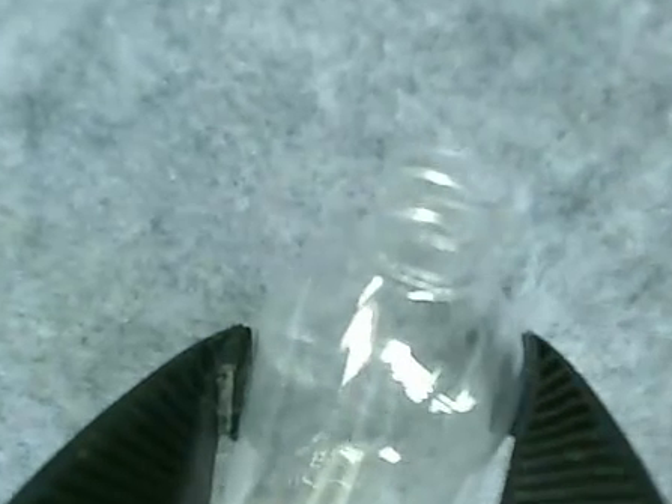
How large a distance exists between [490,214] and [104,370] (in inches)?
3.29

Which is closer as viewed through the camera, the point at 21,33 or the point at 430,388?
the point at 21,33

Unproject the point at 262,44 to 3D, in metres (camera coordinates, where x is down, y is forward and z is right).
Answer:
(-0.032, 0.102, -0.011)

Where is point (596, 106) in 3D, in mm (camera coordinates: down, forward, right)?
(-22, 104, 40)

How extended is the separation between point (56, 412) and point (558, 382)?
4.06 inches

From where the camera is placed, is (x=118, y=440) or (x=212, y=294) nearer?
(x=118, y=440)

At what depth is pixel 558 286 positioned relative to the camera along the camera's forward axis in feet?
0.400

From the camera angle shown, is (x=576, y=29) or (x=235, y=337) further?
(x=235, y=337)

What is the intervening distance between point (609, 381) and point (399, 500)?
47 mm

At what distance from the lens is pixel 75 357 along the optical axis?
0.138 m

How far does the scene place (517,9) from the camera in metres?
0.097

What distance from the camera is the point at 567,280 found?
121 millimetres

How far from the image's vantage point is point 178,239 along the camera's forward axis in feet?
0.400

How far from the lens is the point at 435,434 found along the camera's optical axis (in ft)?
0.437

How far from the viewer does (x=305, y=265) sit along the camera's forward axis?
123 mm

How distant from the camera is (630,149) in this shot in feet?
0.353

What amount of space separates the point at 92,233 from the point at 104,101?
26mm

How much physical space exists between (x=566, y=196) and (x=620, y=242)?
0.013m

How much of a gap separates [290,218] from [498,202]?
0.035 metres

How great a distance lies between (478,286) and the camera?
12.0 centimetres

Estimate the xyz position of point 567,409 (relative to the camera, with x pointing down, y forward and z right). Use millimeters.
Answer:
(24, 106, 35)
